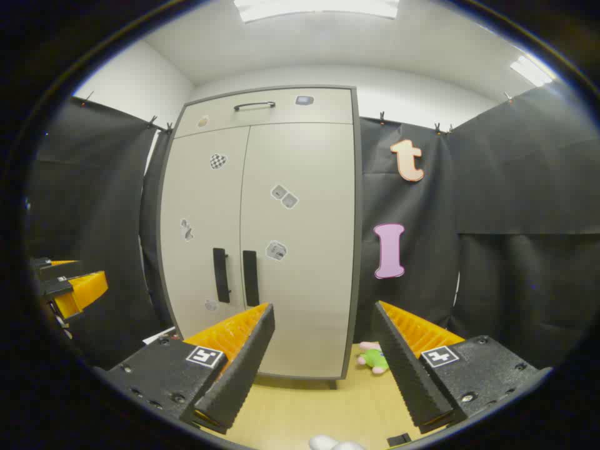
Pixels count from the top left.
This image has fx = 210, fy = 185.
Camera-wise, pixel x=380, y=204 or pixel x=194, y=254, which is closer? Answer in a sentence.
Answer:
Of pixel x=194, y=254 and pixel x=380, y=204, the one nearer the lens is pixel x=194, y=254.
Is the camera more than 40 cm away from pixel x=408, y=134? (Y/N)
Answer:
Y
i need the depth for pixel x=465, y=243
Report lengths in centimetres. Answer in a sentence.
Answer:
In camera coordinates, pixel x=465, y=243 has a depth of 80.7 cm.
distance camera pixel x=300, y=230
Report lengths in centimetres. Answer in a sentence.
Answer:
In camera coordinates, pixel x=300, y=230 has a depth of 42.8 cm.
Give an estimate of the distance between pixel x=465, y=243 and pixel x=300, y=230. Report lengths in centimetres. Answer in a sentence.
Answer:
The distance of pixel x=465, y=243 from pixel x=300, y=230 is about 97.1 cm.
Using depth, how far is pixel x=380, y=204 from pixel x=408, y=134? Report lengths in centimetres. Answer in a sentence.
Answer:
The real-world distance between pixel x=380, y=204 and pixel x=408, y=134 is approximately 54.7 cm.
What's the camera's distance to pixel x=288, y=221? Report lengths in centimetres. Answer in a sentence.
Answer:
Pixel x=288, y=221 lies at roughly 43.1 cm from the camera.
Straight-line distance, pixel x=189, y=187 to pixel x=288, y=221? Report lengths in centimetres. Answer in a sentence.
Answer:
Taking depth into account, pixel x=189, y=187 and pixel x=288, y=221 are 29.6 cm apart.
